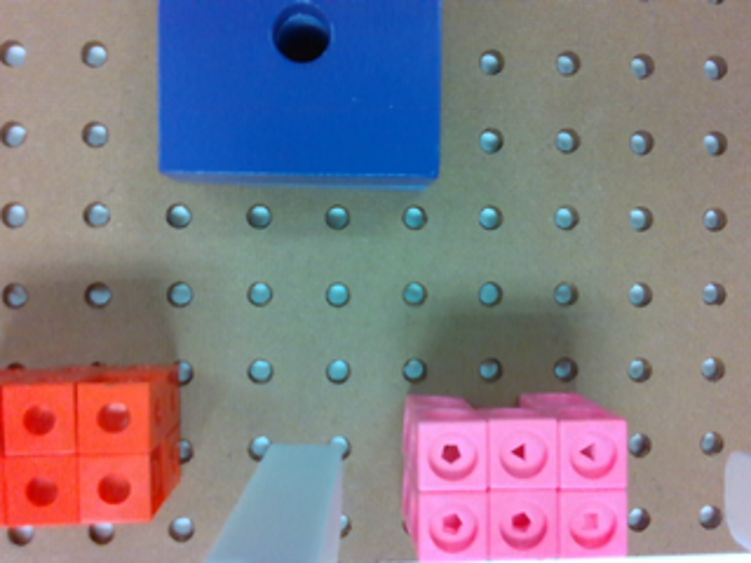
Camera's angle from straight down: 4°
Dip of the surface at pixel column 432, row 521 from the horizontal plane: 7°
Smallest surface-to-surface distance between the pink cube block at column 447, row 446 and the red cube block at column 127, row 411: 7 cm
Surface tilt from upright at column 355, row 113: 89°
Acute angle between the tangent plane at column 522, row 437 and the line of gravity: 67°
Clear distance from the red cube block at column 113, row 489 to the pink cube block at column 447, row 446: 7 cm
